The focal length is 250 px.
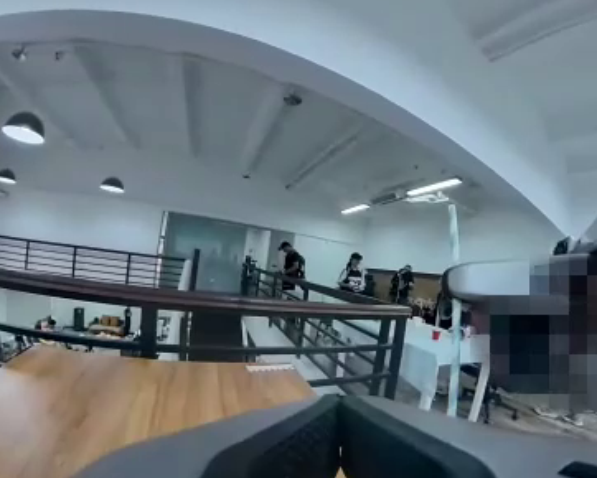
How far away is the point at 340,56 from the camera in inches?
48.43

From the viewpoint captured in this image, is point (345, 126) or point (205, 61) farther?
point (345, 126)

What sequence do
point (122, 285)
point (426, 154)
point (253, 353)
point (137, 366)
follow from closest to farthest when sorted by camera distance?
point (137, 366) → point (122, 285) → point (253, 353) → point (426, 154)

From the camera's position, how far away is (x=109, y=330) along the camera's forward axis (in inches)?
284.99

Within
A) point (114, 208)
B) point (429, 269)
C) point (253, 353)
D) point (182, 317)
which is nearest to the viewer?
point (253, 353)

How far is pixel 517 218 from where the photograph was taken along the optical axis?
368.7cm

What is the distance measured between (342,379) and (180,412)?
0.894m

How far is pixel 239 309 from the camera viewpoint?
103.6cm

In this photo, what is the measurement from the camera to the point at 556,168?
7.946ft

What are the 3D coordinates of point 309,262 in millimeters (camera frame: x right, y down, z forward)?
(303, 692, 7222)

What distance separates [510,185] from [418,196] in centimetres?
279.8

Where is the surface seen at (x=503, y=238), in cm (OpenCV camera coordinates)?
(395.3, -13.0, 387.8)

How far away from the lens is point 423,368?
1.308m

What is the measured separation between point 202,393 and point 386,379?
1122mm

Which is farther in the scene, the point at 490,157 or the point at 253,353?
the point at 490,157

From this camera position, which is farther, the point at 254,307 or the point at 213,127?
the point at 213,127

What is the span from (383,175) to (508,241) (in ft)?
9.889

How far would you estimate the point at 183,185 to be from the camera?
6497 mm

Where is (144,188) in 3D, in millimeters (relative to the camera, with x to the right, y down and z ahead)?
(-4023, -1374, 6154)

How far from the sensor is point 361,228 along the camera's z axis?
25.510 ft

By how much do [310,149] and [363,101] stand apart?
402.5cm

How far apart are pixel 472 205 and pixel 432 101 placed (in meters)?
4.211

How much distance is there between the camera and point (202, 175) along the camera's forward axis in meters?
6.625
